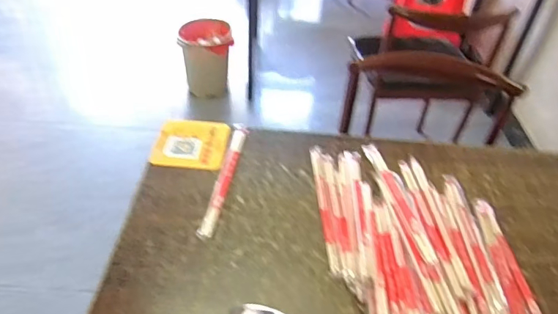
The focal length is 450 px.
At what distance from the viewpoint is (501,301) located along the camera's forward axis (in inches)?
18.36

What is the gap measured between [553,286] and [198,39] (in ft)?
5.94

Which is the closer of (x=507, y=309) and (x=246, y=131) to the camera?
(x=507, y=309)

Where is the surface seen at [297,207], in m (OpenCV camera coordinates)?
(0.024, 0.064, 0.574)

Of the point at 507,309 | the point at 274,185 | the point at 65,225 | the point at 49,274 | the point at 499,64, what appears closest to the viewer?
the point at 507,309

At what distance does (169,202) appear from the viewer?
56.6 cm

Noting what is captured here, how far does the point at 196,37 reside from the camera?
2.03 metres

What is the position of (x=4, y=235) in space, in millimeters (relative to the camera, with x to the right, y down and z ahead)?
(-932, 268, 1518)

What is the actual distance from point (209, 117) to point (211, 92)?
11.5 cm

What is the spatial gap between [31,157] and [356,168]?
1.65 m

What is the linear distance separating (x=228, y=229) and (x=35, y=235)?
4.151 ft

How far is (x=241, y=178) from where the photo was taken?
60.6 centimetres

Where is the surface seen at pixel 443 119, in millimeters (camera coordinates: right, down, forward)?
(702, -161, 1907)

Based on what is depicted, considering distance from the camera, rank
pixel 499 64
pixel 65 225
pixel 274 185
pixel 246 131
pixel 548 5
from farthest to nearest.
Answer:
pixel 499 64, pixel 548 5, pixel 65 225, pixel 246 131, pixel 274 185

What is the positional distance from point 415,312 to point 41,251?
4.525 feet

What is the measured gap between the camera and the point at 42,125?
78.10 inches

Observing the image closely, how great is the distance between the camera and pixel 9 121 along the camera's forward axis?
2.04m

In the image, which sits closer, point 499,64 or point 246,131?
point 246,131

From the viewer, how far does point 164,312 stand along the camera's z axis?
1.491ft

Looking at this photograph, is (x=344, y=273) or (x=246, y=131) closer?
(x=344, y=273)

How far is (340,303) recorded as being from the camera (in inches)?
18.63

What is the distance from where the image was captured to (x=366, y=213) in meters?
0.55

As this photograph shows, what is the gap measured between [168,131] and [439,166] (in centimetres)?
40.7
